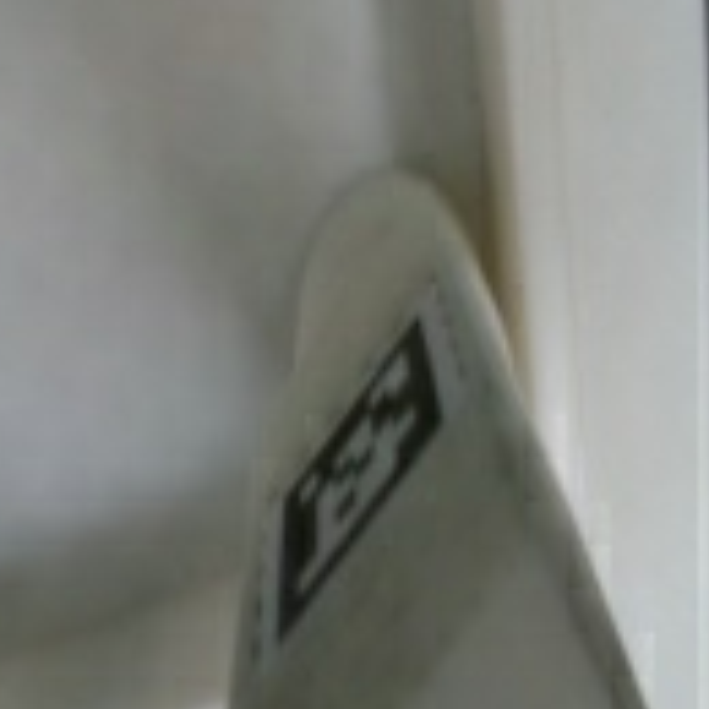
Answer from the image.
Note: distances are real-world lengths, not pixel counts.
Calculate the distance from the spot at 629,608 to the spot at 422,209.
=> 46 millimeters
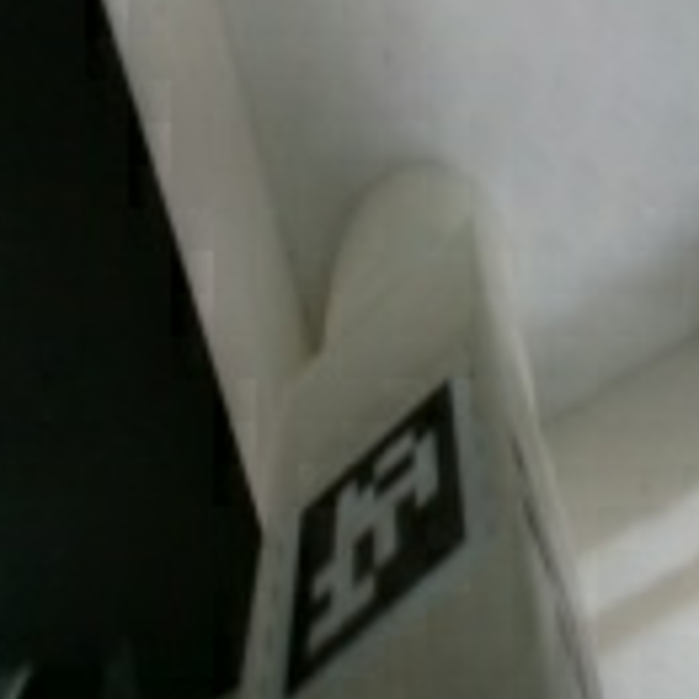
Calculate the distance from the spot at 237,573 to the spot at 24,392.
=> 42 millimeters
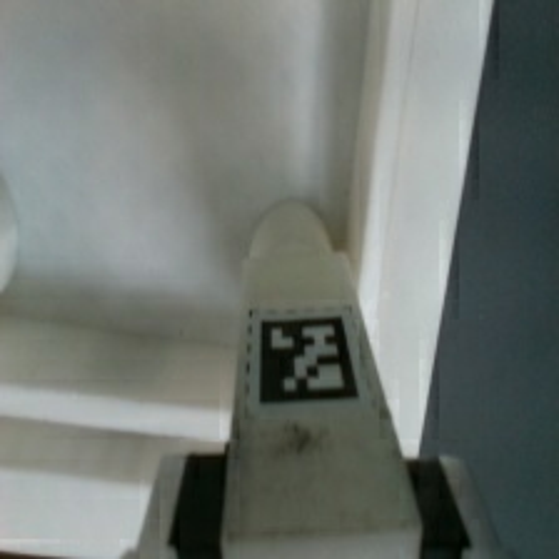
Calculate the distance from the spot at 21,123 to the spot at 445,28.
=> 131 millimeters
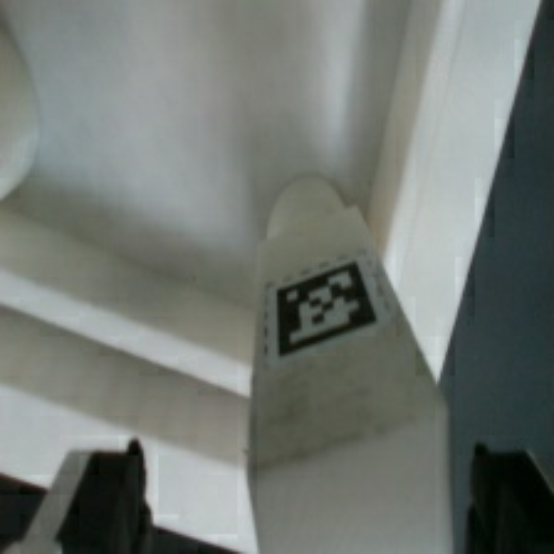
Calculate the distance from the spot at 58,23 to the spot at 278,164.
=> 75 millimeters
